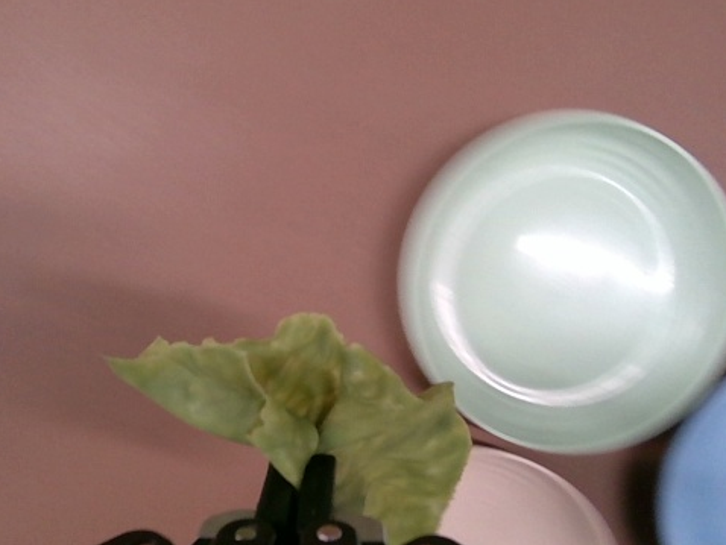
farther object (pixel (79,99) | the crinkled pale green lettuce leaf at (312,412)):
Pixel (79,99)
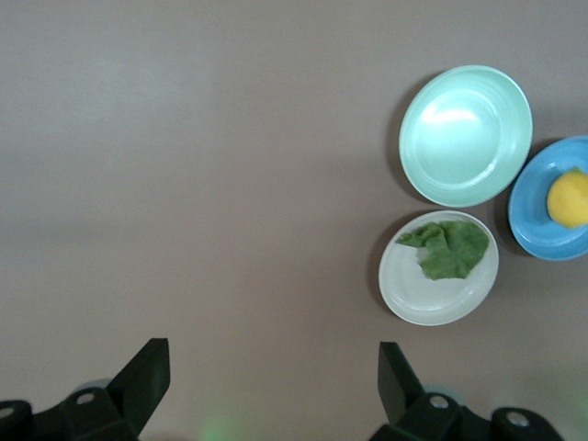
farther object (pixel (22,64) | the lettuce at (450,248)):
The lettuce at (450,248)
